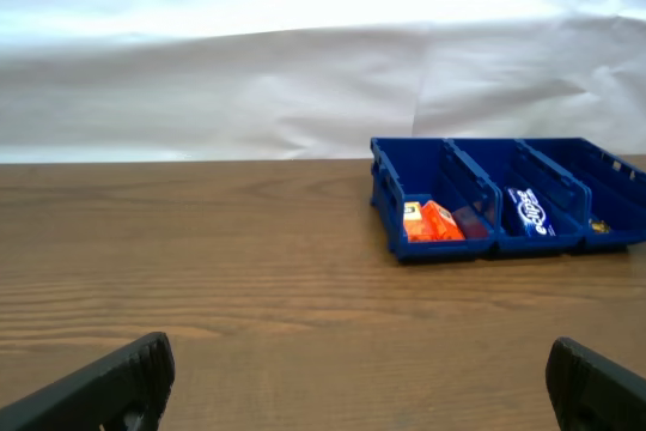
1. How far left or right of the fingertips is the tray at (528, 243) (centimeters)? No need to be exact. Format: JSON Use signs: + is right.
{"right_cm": 16}
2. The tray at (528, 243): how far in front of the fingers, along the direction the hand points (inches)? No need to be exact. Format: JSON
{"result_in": 11}
